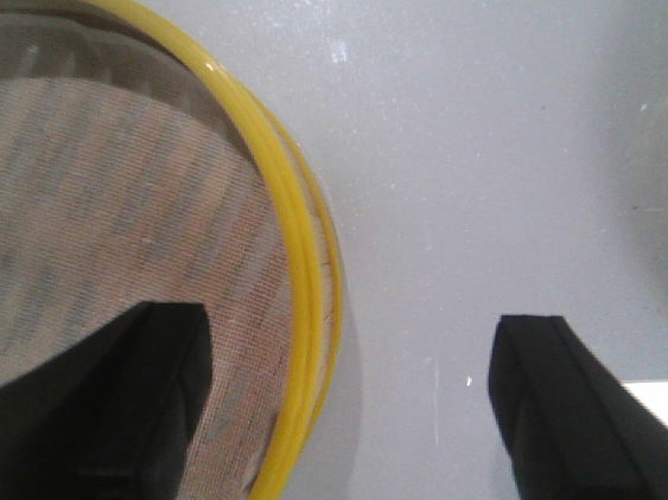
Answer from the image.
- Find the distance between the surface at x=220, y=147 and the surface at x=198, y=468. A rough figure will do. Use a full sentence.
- Going straight from the surface at x=220, y=147 to the surface at x=198, y=468 covers 11 cm.
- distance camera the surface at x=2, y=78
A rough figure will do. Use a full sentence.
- The distance between the camera and the surface at x=2, y=78 comes out to 22 cm.
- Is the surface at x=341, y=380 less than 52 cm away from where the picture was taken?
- Yes.
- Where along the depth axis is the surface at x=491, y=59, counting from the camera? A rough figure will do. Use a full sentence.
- The image puts the surface at x=491, y=59 at a depth of 23 cm.
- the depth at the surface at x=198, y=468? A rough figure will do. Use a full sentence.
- Seen from the camera, the surface at x=198, y=468 lies at a depth of 21 cm.
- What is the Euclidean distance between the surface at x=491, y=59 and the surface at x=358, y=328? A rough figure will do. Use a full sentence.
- Taking depth into account, the surface at x=491, y=59 and the surface at x=358, y=328 are 12 cm apart.
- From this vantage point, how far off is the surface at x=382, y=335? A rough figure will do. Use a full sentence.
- In this image, the depth of the surface at x=382, y=335 is roughly 23 cm.
